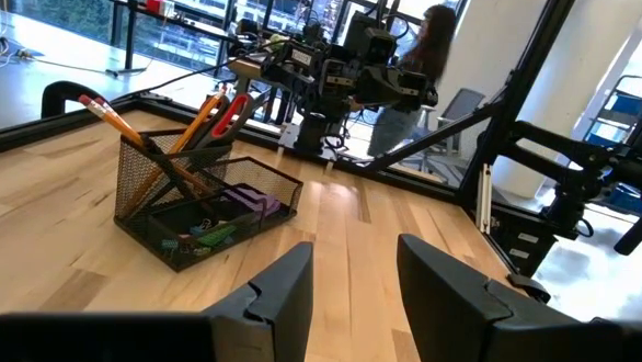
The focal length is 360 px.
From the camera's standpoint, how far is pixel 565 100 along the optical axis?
11.902 feet

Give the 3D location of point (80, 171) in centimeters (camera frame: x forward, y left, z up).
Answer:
(44.9, 30.3, 1.2)

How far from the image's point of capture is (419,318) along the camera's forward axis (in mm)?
87

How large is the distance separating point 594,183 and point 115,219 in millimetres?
1006

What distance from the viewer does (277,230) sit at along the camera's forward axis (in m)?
0.452

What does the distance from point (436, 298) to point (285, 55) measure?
0.570 metres

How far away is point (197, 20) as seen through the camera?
11.188 ft

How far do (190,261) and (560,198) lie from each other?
888mm

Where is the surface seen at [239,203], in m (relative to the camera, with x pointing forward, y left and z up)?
(0.420, 0.096, -0.027)

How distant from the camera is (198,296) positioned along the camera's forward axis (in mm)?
315

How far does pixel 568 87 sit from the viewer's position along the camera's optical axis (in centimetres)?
359.3

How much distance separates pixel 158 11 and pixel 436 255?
3.962 m

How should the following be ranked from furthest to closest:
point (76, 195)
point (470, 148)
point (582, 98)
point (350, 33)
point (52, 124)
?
point (582, 98)
point (470, 148)
point (350, 33)
point (52, 124)
point (76, 195)

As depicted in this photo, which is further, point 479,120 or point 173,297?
point 479,120

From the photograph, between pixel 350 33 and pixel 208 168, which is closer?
pixel 208 168

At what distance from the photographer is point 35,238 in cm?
32.4

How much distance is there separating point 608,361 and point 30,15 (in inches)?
195.76

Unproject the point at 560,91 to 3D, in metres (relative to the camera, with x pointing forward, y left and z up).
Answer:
(3.629, -2.481, 0.924)

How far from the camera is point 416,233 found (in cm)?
56.2

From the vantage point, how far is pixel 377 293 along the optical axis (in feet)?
1.281

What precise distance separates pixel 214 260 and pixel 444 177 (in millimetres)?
642

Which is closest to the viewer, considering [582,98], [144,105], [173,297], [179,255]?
[173,297]

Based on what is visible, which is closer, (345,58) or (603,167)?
(345,58)
